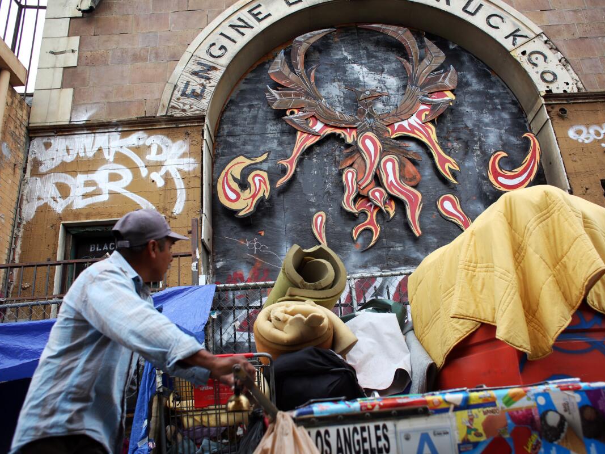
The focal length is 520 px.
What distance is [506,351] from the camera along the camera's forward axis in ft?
11.0

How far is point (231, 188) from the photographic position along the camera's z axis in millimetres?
8757

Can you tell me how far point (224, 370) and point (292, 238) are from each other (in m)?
6.37

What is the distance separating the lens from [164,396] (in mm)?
3424

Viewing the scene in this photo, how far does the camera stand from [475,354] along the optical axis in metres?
3.67

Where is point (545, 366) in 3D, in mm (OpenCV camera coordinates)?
(1573, 904, 3303)

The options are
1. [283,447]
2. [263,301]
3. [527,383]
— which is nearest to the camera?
[283,447]

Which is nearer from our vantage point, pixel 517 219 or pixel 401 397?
pixel 401 397

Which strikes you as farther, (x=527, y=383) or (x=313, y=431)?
(x=527, y=383)

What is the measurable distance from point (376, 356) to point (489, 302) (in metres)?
1.20

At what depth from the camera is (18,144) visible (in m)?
8.44

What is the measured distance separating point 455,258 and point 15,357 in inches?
159

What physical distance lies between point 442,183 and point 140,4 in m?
6.51

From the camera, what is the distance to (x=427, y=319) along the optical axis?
4.25 metres

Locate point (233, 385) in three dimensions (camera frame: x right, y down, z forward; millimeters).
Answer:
(-297, 681, 2236)

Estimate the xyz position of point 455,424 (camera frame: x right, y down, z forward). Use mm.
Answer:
(743, 956, 2491)

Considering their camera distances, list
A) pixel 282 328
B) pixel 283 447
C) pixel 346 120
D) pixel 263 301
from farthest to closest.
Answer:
pixel 346 120 → pixel 263 301 → pixel 282 328 → pixel 283 447

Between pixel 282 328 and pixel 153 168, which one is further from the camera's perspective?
pixel 153 168

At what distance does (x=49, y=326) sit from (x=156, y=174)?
12.4 feet

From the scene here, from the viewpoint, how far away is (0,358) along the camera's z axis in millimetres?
4809

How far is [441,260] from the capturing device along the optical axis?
13.4 feet

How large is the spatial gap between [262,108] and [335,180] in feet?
6.51

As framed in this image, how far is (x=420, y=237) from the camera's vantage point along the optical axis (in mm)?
8563
